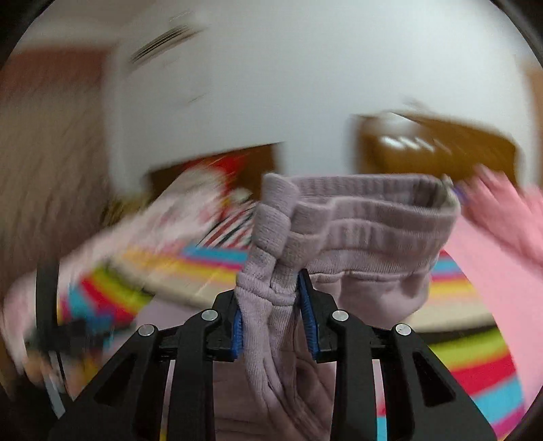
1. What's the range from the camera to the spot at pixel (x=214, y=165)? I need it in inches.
roughly 59.7 inches
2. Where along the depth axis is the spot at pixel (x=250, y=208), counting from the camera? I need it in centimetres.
roughly 152.5 centimetres
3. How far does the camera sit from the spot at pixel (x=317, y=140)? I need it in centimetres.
roughly 144.1 centimetres
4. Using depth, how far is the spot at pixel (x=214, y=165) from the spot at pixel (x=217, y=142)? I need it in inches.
roughly 10.8 inches
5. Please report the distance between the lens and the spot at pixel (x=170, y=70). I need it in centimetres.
roughly 143.3 centimetres
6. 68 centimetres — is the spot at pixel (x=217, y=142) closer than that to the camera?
no
